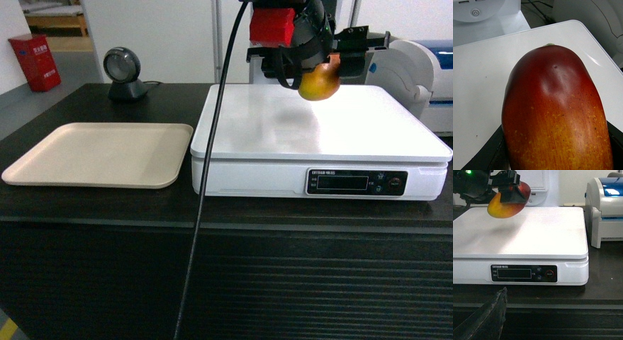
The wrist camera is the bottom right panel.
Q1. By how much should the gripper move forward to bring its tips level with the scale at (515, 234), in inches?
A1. Looks like 13.3 in.

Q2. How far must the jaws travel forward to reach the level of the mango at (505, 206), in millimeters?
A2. About 299 mm, forward only.

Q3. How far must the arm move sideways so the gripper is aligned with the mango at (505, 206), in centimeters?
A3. My estimate is 13.3 cm left.

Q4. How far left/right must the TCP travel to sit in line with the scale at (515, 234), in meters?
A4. Should be 0.134 m left.

